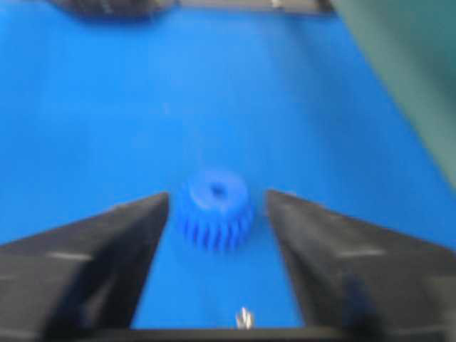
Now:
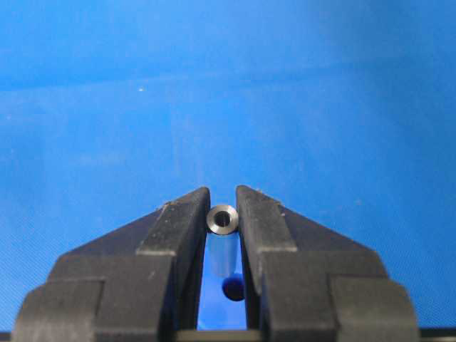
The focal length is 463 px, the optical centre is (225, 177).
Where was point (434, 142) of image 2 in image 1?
[352, 157]
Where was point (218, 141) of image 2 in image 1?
[214, 140]
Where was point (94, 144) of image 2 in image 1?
[135, 132]
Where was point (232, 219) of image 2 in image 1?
moved
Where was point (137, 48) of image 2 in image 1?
[167, 86]
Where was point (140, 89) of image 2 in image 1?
[167, 108]
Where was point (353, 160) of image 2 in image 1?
[299, 159]
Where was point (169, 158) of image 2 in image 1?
[182, 145]
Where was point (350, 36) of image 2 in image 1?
[305, 96]
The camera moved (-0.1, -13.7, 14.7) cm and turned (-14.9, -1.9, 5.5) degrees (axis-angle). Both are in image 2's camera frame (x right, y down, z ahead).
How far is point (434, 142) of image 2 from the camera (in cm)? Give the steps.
Match in image 1: (352, 157)
Lens distortion: small
Corrected for the turn = (352, 157) rotated by (14.9, 1.9, -5.5) degrees = (367, 18)
Parallax in y = 18 − 142 = -124 px
Pixels from centre = 18 − 177 = -159 px
Depth = (focal length × move down − pixels from centre × move ahead) / parallax = (463 × (-13.7) − (-159) × 14.7) / (-124) = (-6343.1 − (-2337.3)) / (-124) = -4005.8 / (-124) = 32.3 cm
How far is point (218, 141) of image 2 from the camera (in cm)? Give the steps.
Match in image 1: (214, 140)
Lens distortion: small
Corrected for the turn = (214, 140) rotated by (14.9, 1.9, -5.5) degrees = (220, 14)
Parallax in y = 14 − 141 = -127 px
Pixels from centre = 14 − 177 = -163 px
Depth = (focal length × move down − pixels from centre × move ahead) / parallax = (463 × (-13.7) − (-163) × 14.7) / (-127) = (-6343.1 − (-2396.1)) / (-127) = -3947 / (-127) = 31.1 cm
